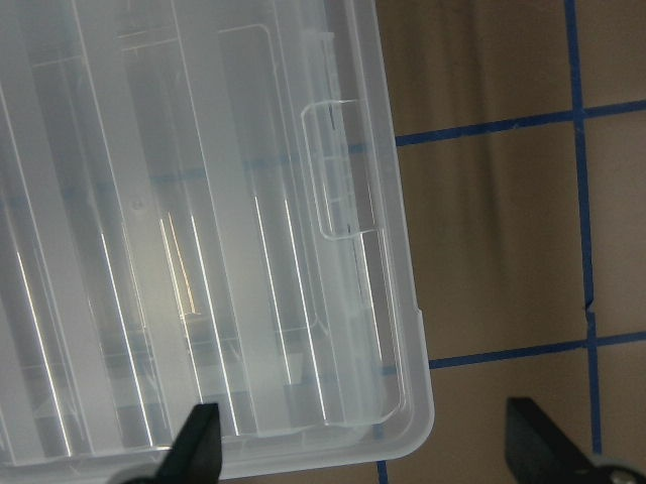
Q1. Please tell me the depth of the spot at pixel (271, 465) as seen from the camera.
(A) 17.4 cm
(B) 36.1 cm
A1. B

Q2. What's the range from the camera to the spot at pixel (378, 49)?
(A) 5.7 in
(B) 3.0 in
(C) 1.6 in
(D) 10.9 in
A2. D

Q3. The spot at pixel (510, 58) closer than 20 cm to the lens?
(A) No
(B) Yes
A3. A

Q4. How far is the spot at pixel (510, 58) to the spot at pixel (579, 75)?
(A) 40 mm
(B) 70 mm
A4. B

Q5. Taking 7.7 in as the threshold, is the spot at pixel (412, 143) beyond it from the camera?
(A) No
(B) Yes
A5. B

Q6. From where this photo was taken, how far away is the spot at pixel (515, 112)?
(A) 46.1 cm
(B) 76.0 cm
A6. A

